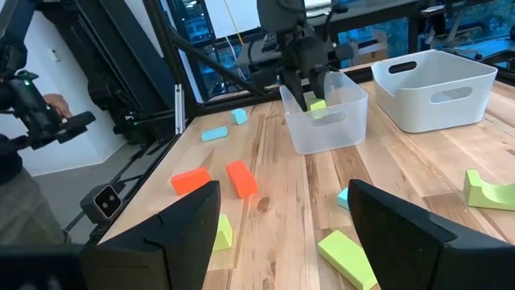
> Sweeping a vertical line from the image's left edge toward its right, would it reach the red-orange block near (x=188, y=181) before the green block near (x=340, y=250)?
yes
> If the camera panned left, would the green block near (x=340, y=250)'s distance from the centre of the view grow?
yes
> Is `depth(the red-orange block near (x=188, y=181)) - depth(the green block near (x=340, y=250))` negative or positive?
positive
